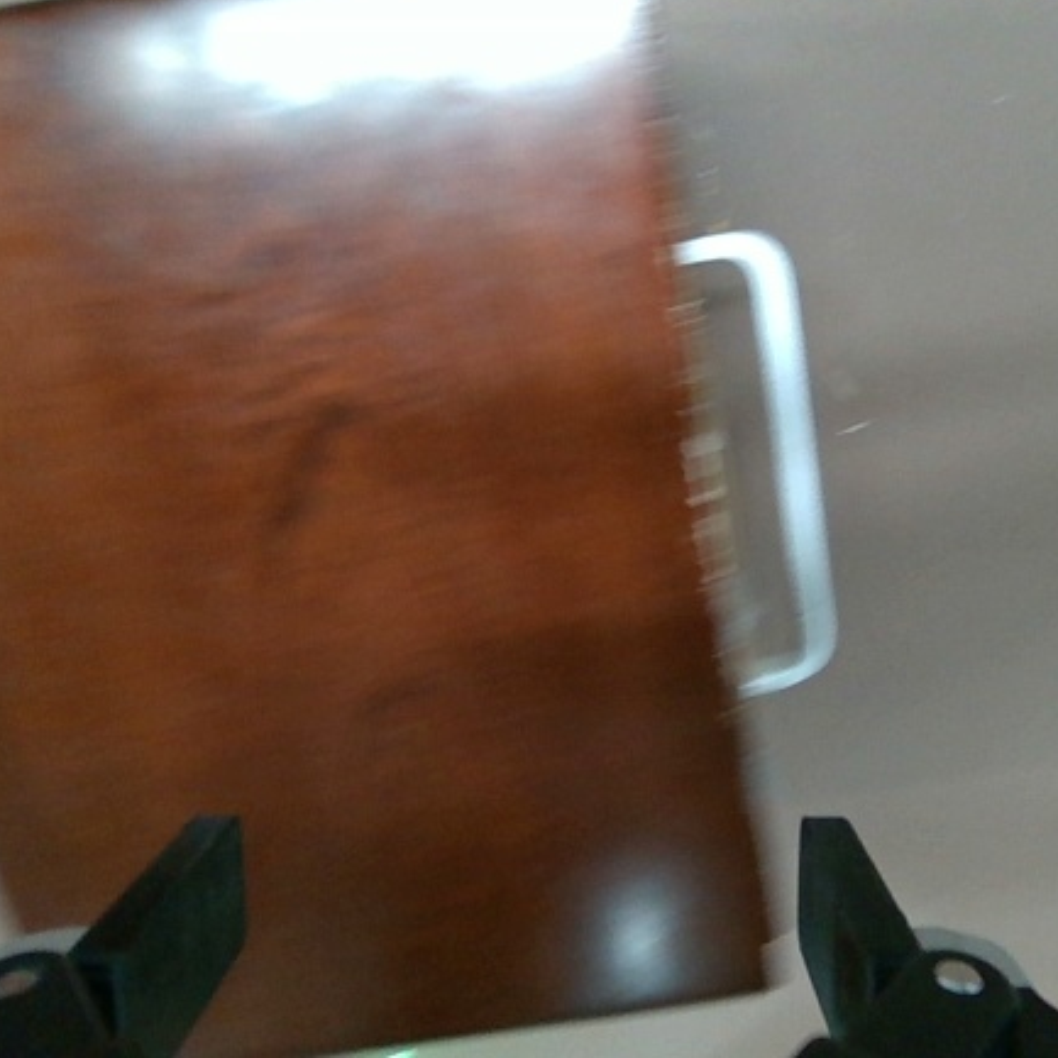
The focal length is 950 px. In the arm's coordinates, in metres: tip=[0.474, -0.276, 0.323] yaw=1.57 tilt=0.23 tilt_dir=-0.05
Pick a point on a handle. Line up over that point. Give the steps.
Handle: pixel (788, 392)
Going straight down, the gripper lands at: (549, 565)
Error right in the picture ≈ 0.111 m
Error up in the picture ≈ 0.003 m
Picture right, in the arm's axes = (cos(yaw), sin(yaw)) = (cos(1.57), sin(1.57)) = (0.001, 1.000)
Picture up, in the arm's axes = (-sin(yaw), cos(yaw)) = (-1.000, 0.001)
Move = error right · picture right + error up · picture up = 0.111 · (0.001, 1.000) + 0.003 · (-1.000, 0.001) = (-0.003, 0.111) m
Goal = tip + move = (0.474, -0.276) + (-0.003, 0.111) = (0.471, -0.165) m
Length of the move = √((-0.003)² + 0.111²) = 0.111 m
Lined up before the move (within 0.02 m)? 0.111 ≥ 0.02, so no
